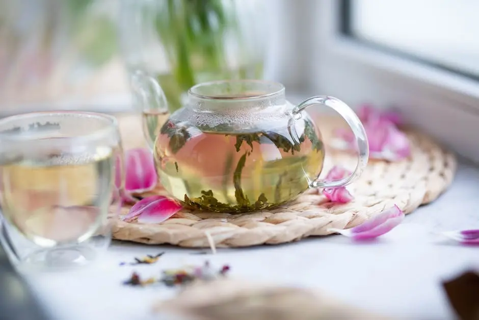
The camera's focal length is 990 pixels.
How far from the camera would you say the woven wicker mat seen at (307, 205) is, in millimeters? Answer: 778 millimeters
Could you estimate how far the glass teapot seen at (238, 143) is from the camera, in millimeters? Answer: 734 millimeters
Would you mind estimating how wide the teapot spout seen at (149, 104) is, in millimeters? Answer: 24 millimeters
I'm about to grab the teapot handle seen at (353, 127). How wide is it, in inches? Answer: 2.3 inches
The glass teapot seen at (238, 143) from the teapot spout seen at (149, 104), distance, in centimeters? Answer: 13.8 centimeters
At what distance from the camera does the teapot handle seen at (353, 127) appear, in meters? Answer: 0.751 meters
